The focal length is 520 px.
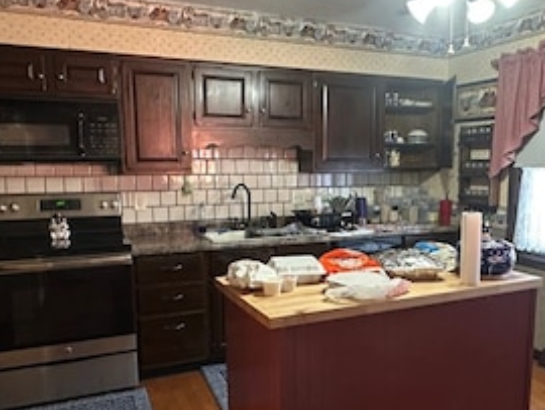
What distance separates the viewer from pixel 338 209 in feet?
13.8

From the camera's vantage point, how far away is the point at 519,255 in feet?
12.2

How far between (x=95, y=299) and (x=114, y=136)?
1.06 metres

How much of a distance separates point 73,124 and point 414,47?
271 centimetres

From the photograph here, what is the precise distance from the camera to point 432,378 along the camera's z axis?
1920 millimetres

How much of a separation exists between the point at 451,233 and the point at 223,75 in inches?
88.4

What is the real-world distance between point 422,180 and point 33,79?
3.18 metres

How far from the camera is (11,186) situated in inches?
142

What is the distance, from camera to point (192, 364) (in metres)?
3.65

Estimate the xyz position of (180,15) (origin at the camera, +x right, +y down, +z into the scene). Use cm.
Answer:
(-59, -127, 370)

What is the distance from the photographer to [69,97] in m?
3.44

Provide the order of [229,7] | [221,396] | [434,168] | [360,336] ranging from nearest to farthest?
[360,336] → [221,396] → [229,7] → [434,168]

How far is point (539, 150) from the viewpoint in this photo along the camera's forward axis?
3.51 m

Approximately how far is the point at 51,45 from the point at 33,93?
34cm

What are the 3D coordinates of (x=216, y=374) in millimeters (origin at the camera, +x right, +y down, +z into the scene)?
(-351, 1143, 3485)

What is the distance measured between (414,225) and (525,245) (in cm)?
93

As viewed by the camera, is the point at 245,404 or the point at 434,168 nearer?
the point at 245,404

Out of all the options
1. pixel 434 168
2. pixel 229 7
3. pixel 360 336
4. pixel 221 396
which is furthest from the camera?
pixel 434 168

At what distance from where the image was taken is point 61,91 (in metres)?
3.42

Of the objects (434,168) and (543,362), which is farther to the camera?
(434,168)

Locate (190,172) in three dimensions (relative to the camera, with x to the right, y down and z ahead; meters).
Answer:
(-0.57, -0.22, 3.90)

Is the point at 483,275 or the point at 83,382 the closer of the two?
the point at 483,275

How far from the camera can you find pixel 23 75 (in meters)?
3.35
